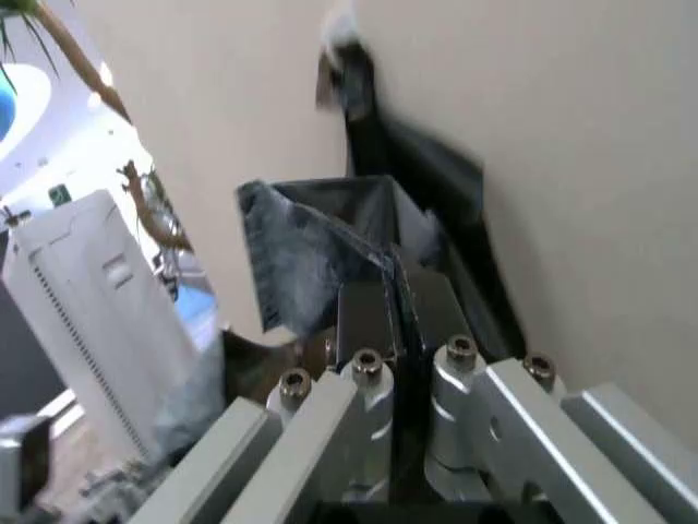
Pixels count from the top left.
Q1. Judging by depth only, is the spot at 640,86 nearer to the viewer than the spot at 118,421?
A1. yes

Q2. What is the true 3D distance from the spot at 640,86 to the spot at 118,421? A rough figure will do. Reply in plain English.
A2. The distance from the spot at 640,86 to the spot at 118,421 is 140 centimeters.

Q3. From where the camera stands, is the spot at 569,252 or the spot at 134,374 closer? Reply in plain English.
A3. Of the spot at 569,252 and the spot at 134,374, the shallower in depth is the spot at 569,252.

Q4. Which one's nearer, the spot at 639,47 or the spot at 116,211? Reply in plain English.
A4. Looking at the spot at 639,47 and the spot at 116,211, the camera sits closer to the spot at 639,47.

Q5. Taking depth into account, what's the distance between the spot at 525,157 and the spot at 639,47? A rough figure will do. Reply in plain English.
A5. From the spot at 525,157 to the spot at 639,47 it is 11 centimeters.

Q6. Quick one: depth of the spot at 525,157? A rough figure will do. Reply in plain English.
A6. The spot at 525,157 appears at a camera distance of 38 centimeters.

